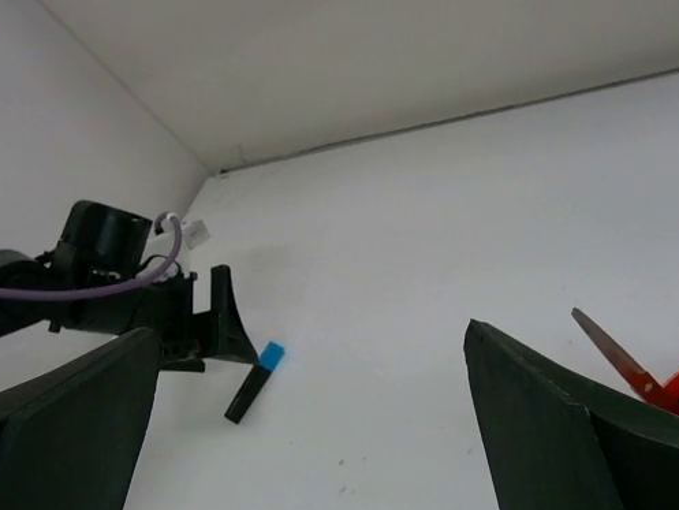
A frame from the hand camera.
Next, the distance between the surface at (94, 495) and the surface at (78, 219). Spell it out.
Forty-three centimetres.

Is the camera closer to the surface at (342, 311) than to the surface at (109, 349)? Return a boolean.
False

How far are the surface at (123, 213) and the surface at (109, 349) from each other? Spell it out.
Forty-two centimetres.

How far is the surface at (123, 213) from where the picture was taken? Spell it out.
Fifty centimetres.

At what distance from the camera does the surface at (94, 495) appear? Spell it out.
Eleven centimetres.

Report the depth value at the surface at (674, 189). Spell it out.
Fifty-two centimetres.

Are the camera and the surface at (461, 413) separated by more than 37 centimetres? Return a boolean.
True

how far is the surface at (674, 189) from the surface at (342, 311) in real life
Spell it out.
Thirty-seven centimetres.

